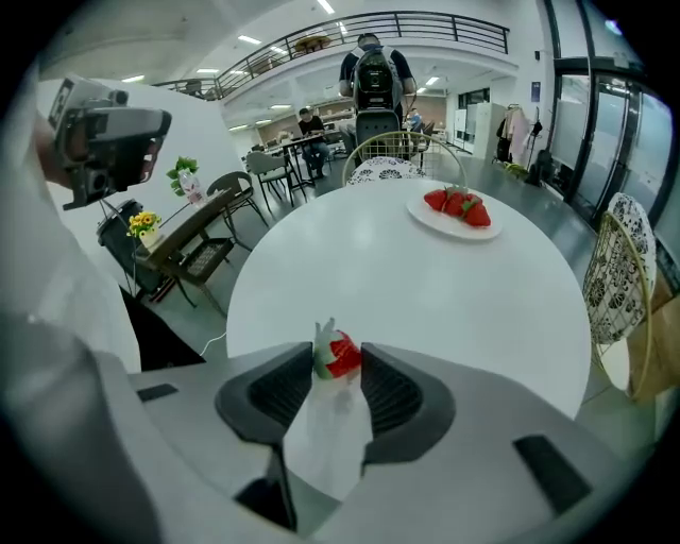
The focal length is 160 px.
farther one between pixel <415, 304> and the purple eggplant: Not in view
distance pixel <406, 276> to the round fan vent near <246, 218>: Not in the image
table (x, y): <446, 307>
